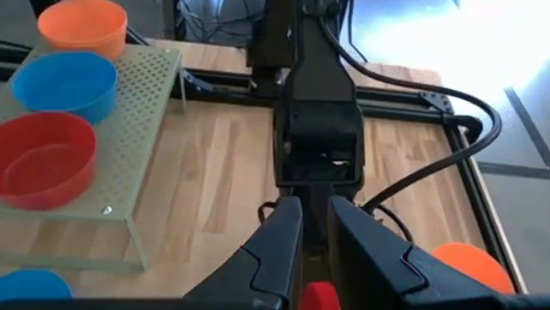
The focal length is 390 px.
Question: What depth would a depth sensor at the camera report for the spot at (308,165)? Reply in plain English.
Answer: I'd estimate 34.9 centimeters.

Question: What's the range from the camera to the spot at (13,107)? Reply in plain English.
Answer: Roughly 50.7 centimeters.

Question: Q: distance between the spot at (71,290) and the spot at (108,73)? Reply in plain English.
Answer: About 28.1 centimeters, straight-line.

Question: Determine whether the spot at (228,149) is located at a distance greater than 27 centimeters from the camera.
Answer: Yes.

